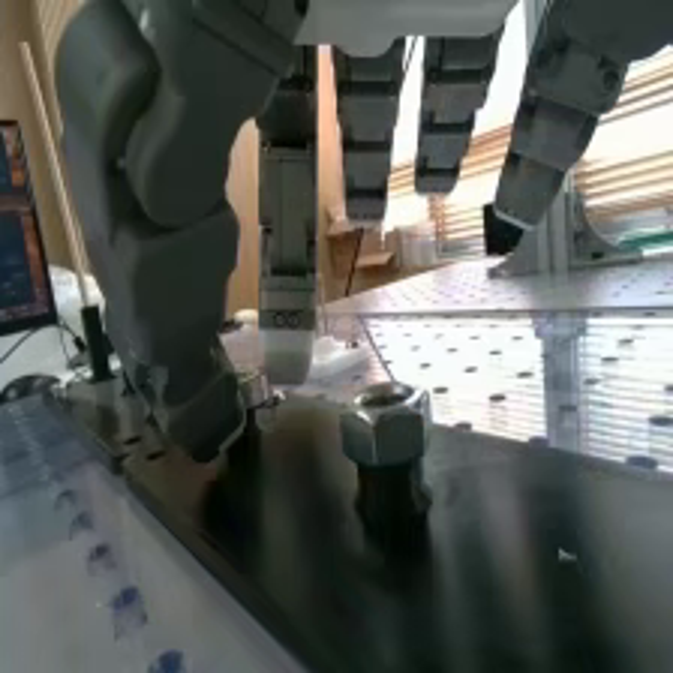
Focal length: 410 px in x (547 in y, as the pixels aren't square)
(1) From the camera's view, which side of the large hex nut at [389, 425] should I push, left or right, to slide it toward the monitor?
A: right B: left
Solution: A
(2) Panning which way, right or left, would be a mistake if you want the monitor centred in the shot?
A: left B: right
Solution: B
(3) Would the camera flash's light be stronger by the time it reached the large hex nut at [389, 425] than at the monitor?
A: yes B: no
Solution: A
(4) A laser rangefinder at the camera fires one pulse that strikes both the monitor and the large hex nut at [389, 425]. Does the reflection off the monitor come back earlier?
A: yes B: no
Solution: B
